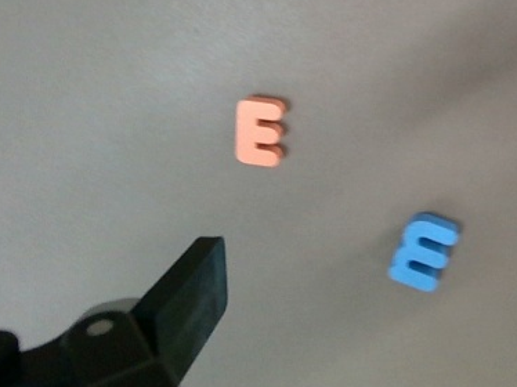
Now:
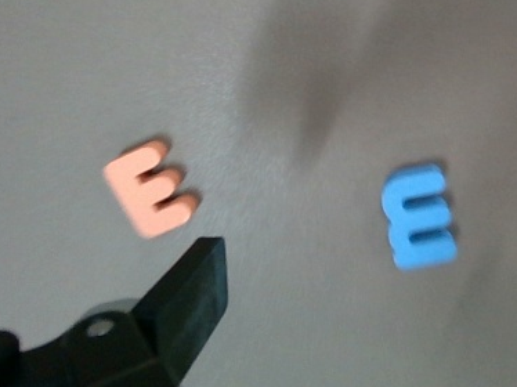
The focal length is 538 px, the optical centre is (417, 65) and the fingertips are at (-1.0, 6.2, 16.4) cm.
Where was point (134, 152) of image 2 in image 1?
[263, 103]
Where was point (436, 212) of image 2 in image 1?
[437, 255]
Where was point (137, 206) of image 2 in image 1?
[244, 139]
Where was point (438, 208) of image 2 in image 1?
[440, 254]
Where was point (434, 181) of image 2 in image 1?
[448, 235]
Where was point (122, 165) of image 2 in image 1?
[250, 107]
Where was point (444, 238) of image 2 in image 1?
[431, 275]
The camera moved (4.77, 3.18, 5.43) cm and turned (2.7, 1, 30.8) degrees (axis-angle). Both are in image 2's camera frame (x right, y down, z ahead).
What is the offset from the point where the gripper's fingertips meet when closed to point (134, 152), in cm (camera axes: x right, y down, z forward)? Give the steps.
Match in image 1: (263, 103)
Lens distortion: small
Corrected for the turn = (263, 103) rotated by (-2.7, -1, -30.8) degrees = (300, 205)
Parallax in x = 300 − 134 = 166 px
Pixels from centre = 300 − 417 = -117 px
Depth = (focal length × move right − pixels from centre × move ahead) / parallax = (538 × 4.77 − (-117) × 5.43) / 166 = (2566.26 − (-635.31)) / 166 = 3201.57 / 166 = 19.3 cm
Right of the camera ≈ -10.3 cm
Down from the camera ≈ 3.2 cm
From the fingertips = (right, down, depth) − fingertips = (-10.3, 3.2, 19.3) − (-1.0, 6.2, 16.4) = (-9.3, -3.0, 2.9) cm
Between the fingers? no
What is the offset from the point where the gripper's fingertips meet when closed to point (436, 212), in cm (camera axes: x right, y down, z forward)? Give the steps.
Match in image 1: (437, 255)
Lens distortion: small
Corrected for the turn = (437, 255) rotated by (-2.7, -1, -30.8) degrees = (531, 247)
Parallax in x = 531 − 436 = 95 px
Pixels from centre = 531 − 417 = 114 px
Depth = (focal length × move right − pixels from centre × move ahead) / parallax = (538 × 4.77 − 114 × 5.43) / 95 = (2566.26 − 619.02) / 95 = 1947.24 / 95 = 20.5 cm
Right of the camera = (x − centre x) × depth / focal length = (436 − 417) × 20.5 / 538 = 0.7 cm
Down from the camera = (y − centre y) × depth / focal length = (212 − 65) × 20.5 / 538 = 5.6 cm
From the fingertips = (right, down, depth) − fingertips = (0.7, 5.6, 20.5) − (-1.0, 6.2, 16.4) = (1.7, -0.6, 4.1) cm
Between the fingers? no
